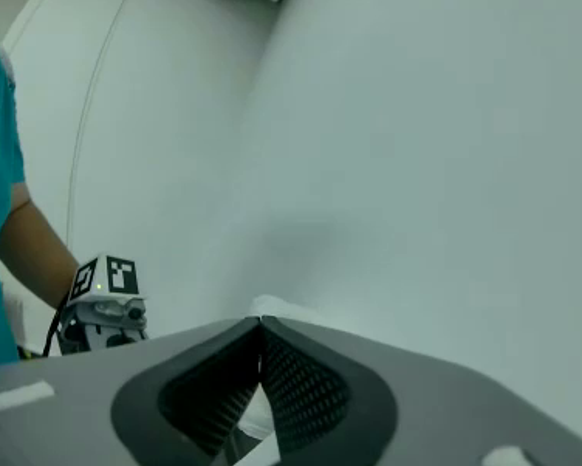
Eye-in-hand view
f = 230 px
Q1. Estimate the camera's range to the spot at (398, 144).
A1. 0.239 m

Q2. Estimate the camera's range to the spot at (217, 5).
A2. 0.968 m

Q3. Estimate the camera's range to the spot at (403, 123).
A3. 0.237 m

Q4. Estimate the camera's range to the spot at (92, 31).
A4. 0.706 m

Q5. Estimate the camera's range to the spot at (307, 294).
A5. 0.324 m

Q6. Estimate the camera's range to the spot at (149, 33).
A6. 0.849 m

